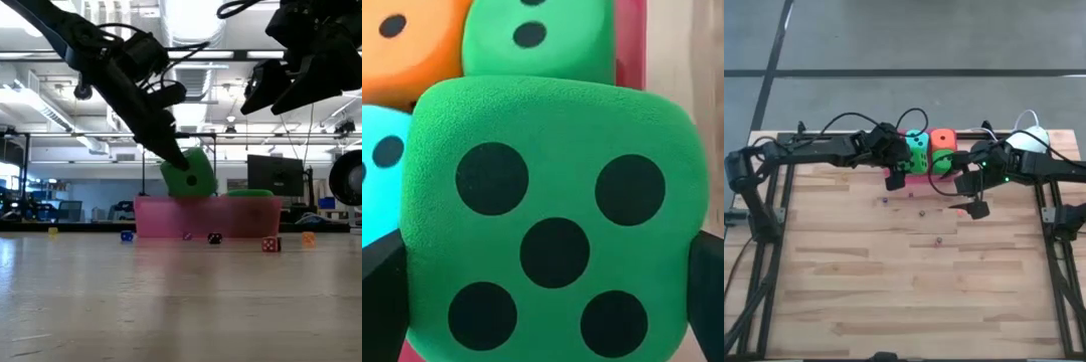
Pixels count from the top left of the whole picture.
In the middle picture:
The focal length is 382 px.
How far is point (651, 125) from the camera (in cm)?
8.7
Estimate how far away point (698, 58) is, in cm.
25.0
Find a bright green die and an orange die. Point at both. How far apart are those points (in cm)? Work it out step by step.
Bright green die: at (554, 232), depth ≈ 8.8 cm
Orange die: at (395, 42), depth ≈ 20.7 cm
Offset in the image plane ≈ 11.1 cm
Depth offset = 20.7 - 8.8 = 11.9 cm
Straight-line distance = √(offset in the image plane² + depth offset²) = √(11.1² + 11.9²) = 16.3 cm
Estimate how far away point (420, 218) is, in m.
0.086
